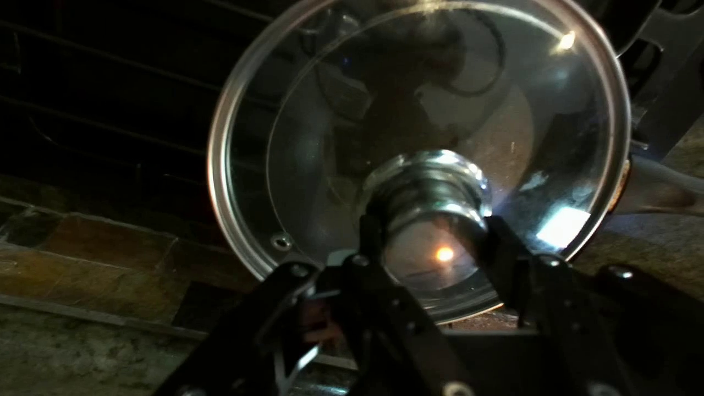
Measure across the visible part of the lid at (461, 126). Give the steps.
True size ≈ 17.6 cm
Edges: (210, 144), (629, 115)
Size in the image = √((629 − 210)² + (144 − 115)²) = 420 px
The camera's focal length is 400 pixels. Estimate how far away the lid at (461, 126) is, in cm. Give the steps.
Depth = focal length × true size ÷ size in the image = 400 × 17.6 ÷ 420 = 16.8 cm
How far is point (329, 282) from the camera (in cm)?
12.2
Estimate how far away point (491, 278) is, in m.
0.158
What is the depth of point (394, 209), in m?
0.156
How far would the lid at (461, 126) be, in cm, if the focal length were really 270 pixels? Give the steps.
Depth = focal length × true size ÷ size in the image = 270 × 17.6 ÷ 420 = 11.3 cm
